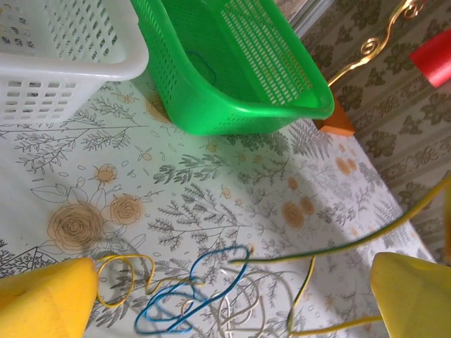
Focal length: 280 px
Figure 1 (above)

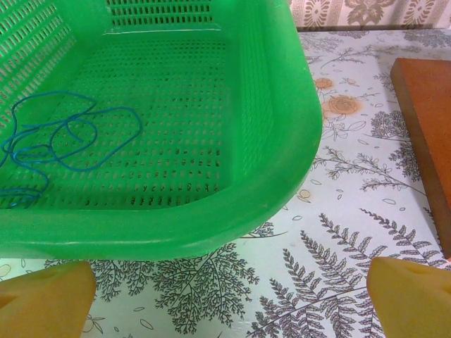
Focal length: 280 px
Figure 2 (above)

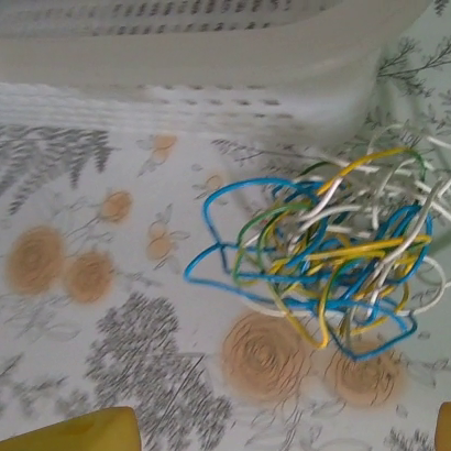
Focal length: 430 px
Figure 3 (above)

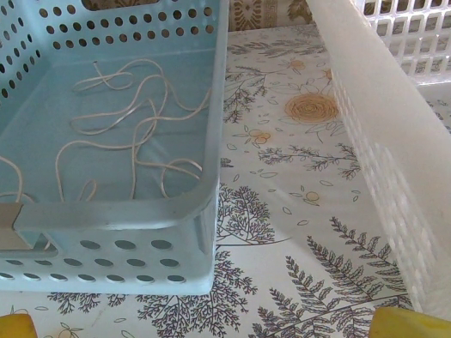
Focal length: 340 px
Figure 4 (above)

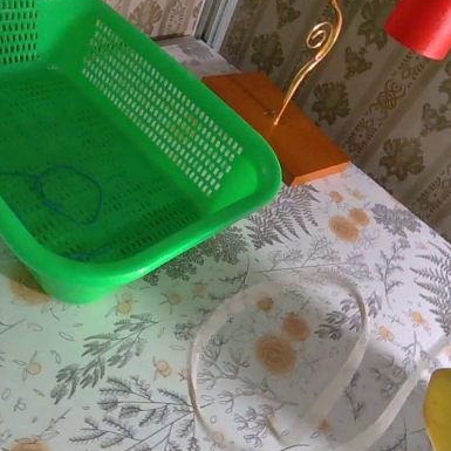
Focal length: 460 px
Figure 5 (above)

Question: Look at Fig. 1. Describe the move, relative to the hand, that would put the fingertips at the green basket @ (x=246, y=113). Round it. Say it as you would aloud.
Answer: One inch right, zero inches up and seven inches forward

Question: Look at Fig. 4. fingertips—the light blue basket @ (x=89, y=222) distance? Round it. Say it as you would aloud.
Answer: Two inches

